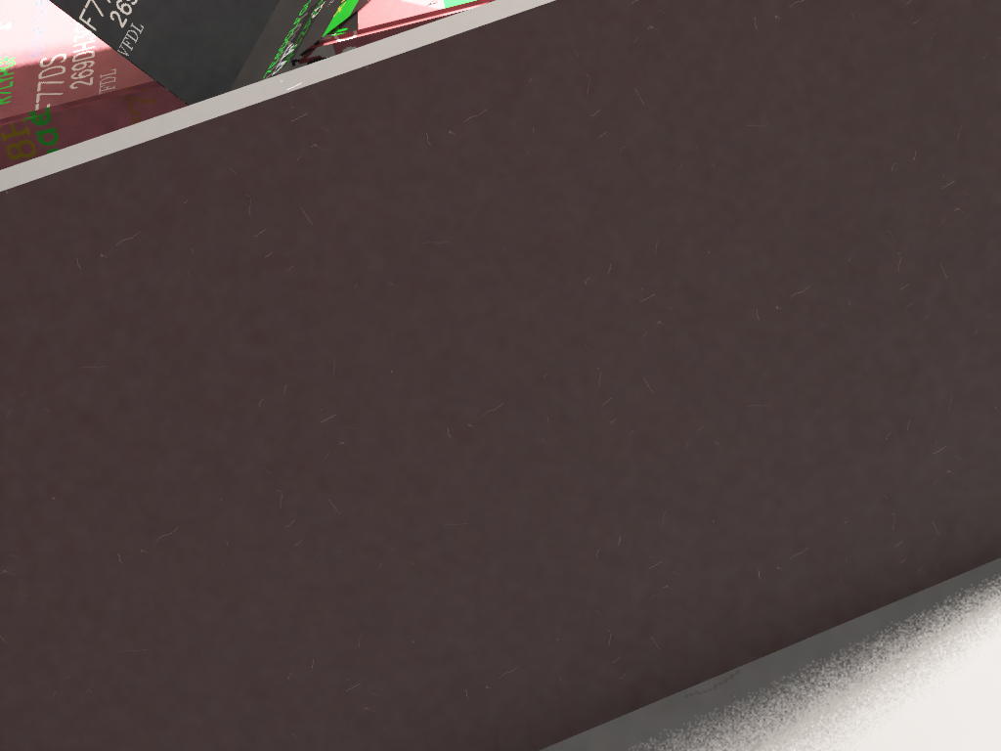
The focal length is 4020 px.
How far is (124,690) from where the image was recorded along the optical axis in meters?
0.714

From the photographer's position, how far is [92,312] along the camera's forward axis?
0.663 meters

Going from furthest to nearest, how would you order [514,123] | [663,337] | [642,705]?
[642,705]
[663,337]
[514,123]

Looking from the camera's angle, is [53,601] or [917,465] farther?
[917,465]

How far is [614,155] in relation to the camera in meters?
0.701

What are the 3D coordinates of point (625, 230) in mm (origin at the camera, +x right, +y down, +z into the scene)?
(22, -26, 712)

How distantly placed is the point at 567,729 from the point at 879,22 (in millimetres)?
156

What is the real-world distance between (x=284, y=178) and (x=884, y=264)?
0.447 feet

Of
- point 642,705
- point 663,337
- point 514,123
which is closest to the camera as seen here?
point 514,123

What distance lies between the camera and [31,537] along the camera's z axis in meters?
0.683

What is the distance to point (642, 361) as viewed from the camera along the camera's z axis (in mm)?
733

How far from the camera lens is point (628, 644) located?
774 millimetres

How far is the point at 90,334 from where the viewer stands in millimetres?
665

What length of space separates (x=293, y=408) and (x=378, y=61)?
68 mm

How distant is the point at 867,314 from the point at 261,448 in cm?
12.7

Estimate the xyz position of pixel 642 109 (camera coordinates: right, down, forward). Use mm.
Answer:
(25, -46, 698)

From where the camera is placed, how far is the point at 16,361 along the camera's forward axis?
0.660 meters

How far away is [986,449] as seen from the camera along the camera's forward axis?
0.794 m

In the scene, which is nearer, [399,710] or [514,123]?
[514,123]

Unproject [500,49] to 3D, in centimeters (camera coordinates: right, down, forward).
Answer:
(0.0, -5.5, 67.5)

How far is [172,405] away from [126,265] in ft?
0.106

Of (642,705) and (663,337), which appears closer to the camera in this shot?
(663,337)
